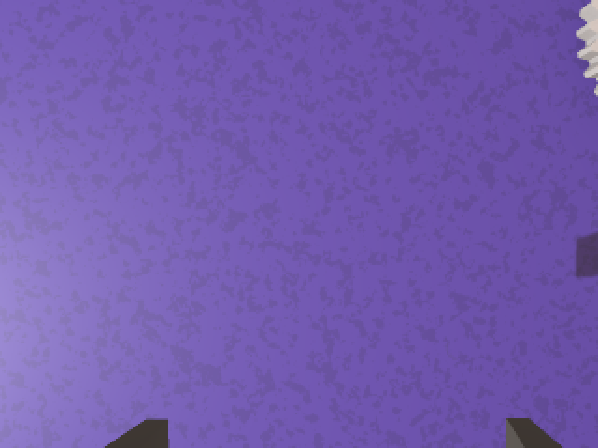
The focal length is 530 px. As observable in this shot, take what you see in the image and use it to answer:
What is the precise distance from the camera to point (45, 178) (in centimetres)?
16.0

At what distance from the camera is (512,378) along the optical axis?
0.488ft

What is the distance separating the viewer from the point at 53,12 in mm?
156

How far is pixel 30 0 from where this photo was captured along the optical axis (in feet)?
0.512

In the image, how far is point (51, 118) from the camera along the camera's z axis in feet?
0.519
